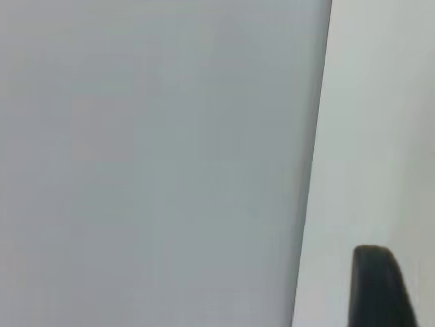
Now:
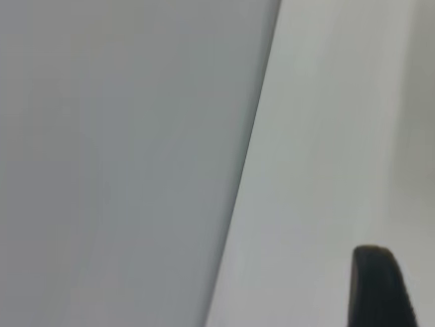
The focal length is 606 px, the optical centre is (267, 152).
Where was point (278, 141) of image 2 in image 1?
[337, 230]
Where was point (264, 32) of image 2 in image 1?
[308, 107]
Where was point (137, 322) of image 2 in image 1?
out of view
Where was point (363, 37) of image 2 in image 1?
[423, 105]
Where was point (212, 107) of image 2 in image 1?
[258, 198]
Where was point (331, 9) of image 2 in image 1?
[381, 77]
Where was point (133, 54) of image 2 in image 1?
[167, 154]
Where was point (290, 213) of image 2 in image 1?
hidden
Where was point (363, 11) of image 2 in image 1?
[419, 76]
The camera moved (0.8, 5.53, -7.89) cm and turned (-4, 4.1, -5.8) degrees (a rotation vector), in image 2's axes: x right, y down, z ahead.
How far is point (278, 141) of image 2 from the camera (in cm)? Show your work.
Same point in image 1: (337, 230)
Lens distortion: small
Corrected for the turn = (337, 230) rotated by (4, -4.1, 5.8) degrees = (287, 191)
Shift in y = 191 − 141 = 50 px
Pixels from centre = 191 − 152 = 39 px
Depth = (focal length × move down − pixels from centre × move ahead) ÷ shift = (606 × 5.53 − 39 × (-7.89)) ÷ 50 = (3351.18 − (-307.71)) ÷ 50 = 3658.89 ÷ 50 = 73.2 cm
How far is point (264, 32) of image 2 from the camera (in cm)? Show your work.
Same point in image 1: (308, 107)
Lens distortion: small
Corrected for the turn = (308, 107) rotated by (4, -4.1, 5.8) degrees = (271, 67)
Shift in y = 67 − 32 = 35 px
Pixels from centre = 67 − 152 = -85 px
Depth = (focal length × move down − pixels from centre × move ahead) ÷ shift = (606 × 5.53 − (-85) × (-7.89)) ÷ 35 = (3351.18 − 670.65) ÷ 35 = 2680.53 ÷ 35 = 76.6 cm
